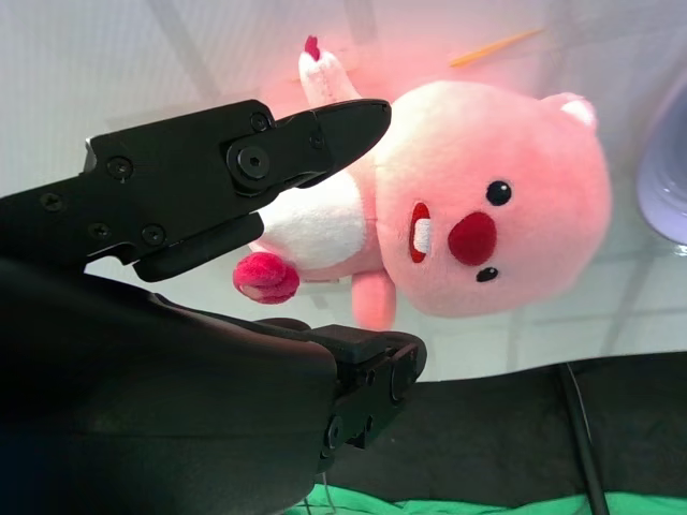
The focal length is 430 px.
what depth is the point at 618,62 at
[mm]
roughly 211 millimeters

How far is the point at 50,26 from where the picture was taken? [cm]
roughly 20.1 centimeters

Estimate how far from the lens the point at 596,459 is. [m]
roughly 0.640 meters

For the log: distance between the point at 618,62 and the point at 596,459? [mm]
roughly 639 millimeters

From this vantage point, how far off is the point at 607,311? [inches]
roughly 15.1 inches

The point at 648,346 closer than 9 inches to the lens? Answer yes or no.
no

